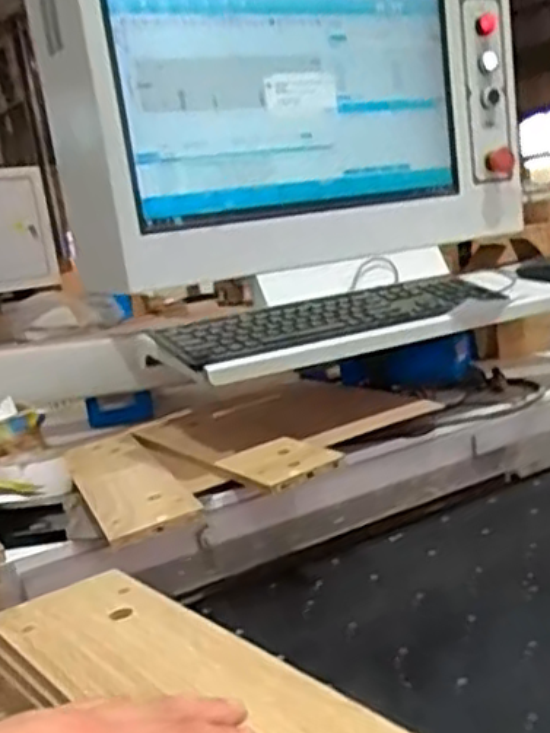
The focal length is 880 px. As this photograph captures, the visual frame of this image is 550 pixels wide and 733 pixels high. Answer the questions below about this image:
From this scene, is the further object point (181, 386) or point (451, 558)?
point (181, 386)

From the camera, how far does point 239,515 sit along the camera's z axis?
3.074 ft

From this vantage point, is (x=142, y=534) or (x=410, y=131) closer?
(x=142, y=534)

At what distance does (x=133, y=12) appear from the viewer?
0.99 meters

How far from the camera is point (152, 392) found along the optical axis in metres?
1.23

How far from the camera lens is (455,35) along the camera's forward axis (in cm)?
116.4

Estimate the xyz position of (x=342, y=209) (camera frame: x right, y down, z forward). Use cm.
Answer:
(8.8, -20.5, 116.1)

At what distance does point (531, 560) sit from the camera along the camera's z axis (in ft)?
2.91

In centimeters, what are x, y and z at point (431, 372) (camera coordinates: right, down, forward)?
(23.3, 0.9, 129.8)

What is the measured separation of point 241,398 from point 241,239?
221 mm

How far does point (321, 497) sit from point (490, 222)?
51.0 cm

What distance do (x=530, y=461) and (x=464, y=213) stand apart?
0.36 metres

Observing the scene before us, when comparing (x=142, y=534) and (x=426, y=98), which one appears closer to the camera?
(x=142, y=534)

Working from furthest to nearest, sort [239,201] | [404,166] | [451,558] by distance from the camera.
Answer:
1. [404,166]
2. [239,201]
3. [451,558]

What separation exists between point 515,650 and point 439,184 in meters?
0.70

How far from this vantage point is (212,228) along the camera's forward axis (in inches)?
42.82

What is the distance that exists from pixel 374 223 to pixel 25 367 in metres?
0.51

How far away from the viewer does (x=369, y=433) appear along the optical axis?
3.320 feet

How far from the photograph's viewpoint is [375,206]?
3.894 feet

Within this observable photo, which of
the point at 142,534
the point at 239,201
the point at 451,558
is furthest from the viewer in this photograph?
the point at 239,201

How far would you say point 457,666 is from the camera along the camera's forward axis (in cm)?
70.4

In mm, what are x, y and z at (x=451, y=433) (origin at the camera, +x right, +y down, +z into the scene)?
(217, 82, 1065)

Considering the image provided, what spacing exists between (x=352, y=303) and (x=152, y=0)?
0.39m
